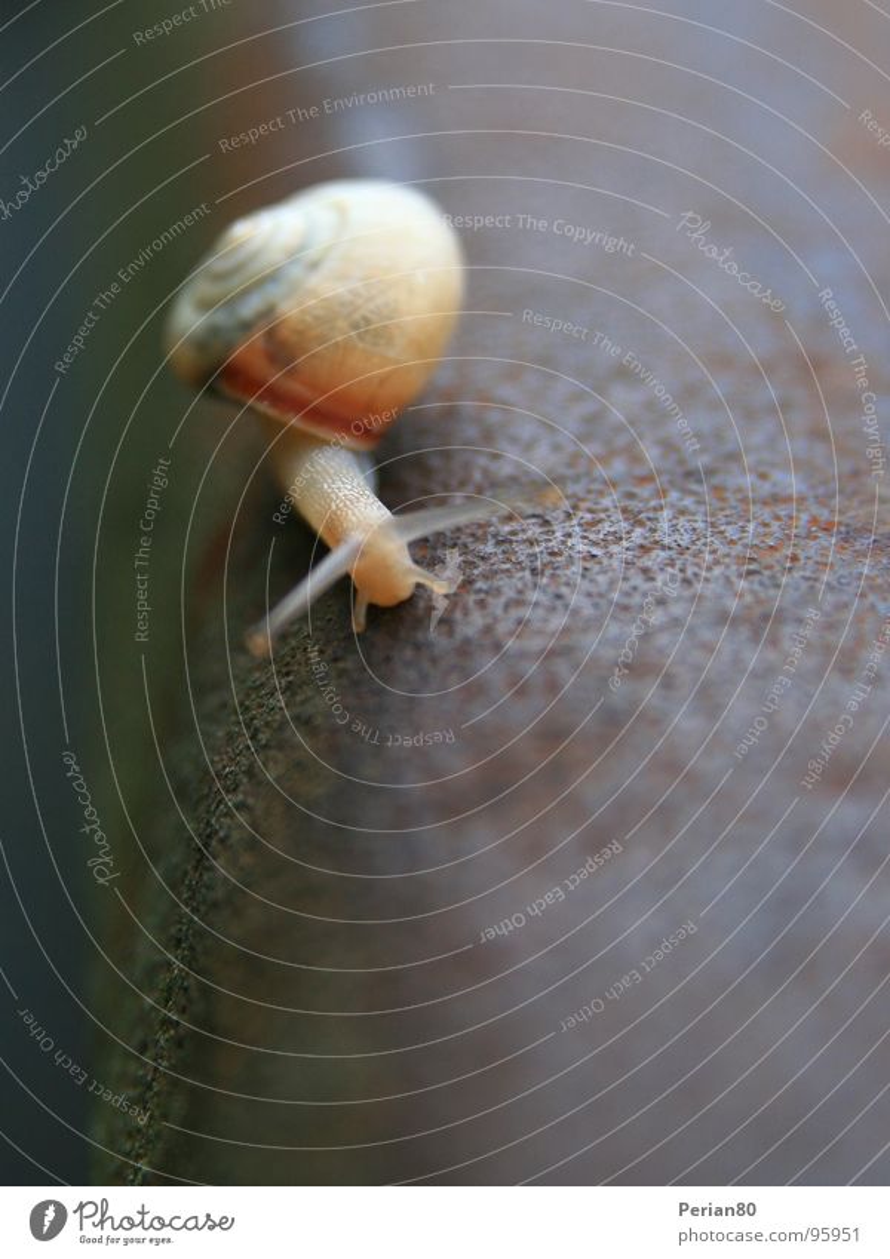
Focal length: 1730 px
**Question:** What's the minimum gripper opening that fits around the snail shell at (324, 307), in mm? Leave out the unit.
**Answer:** 15

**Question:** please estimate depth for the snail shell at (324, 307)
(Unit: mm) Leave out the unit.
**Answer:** 83

